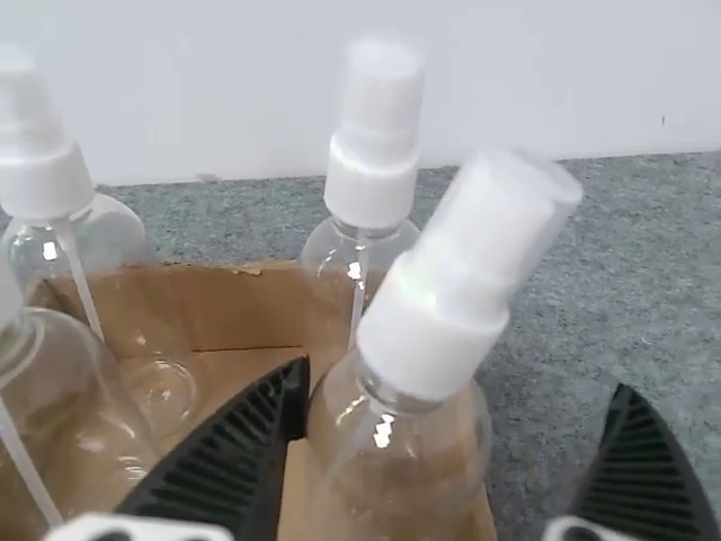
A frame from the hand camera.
1. In this picture, how far from the camera is point [224, 116] in cm? Roughly is fine.
30 centimetres
2. Which one is deeper in the image, point [103, 216] or point [622, 346]?
point [622, 346]
3. What depth would a depth sensor at the camera report for point [125, 120] in cm? Roughly is fine.
30 centimetres
